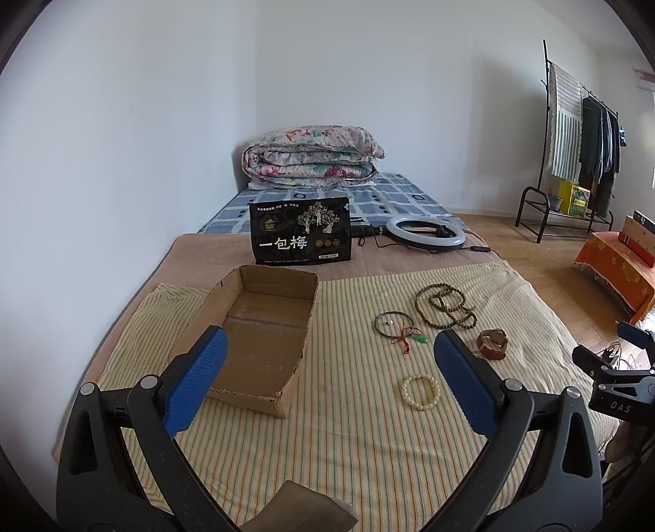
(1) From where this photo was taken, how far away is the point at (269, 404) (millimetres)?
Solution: ~245 millimetres
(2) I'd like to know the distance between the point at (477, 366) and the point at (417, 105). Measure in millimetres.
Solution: ~1905 millimetres
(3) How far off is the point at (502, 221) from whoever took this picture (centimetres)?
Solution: ~180.7 centimetres
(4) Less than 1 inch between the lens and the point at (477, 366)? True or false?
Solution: False
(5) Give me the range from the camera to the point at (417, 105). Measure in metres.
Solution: ~1.492 metres
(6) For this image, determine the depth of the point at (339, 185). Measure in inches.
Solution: ~51.3 inches
